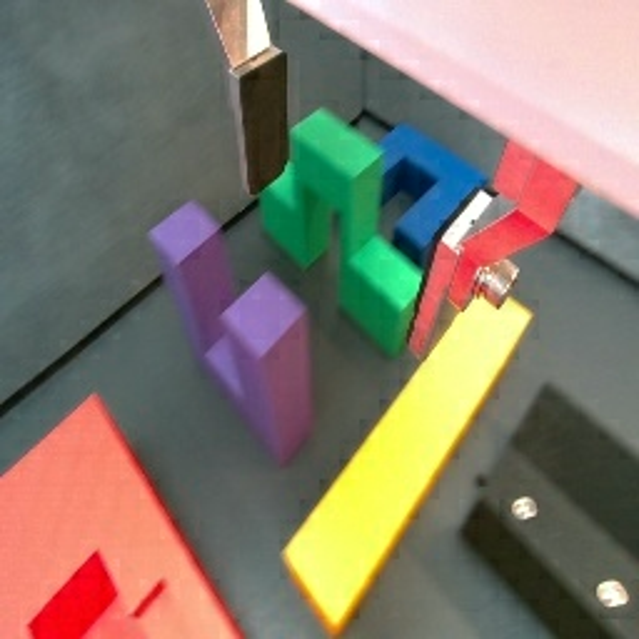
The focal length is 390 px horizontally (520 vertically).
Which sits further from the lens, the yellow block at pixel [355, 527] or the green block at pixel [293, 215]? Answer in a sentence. The green block is further away.
